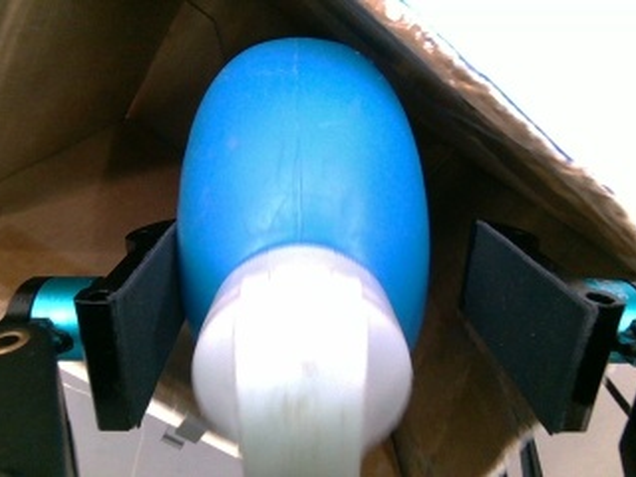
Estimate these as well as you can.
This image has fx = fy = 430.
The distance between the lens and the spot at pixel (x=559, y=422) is 7.6 centimetres.
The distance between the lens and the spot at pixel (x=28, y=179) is 13.1 centimetres.
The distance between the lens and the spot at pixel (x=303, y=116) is 7.4 centimetres.
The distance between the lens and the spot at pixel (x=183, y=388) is 9.1 centimetres.
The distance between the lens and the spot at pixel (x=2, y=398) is 5.1 centimetres.
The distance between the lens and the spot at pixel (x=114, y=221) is 14.5 centimetres.
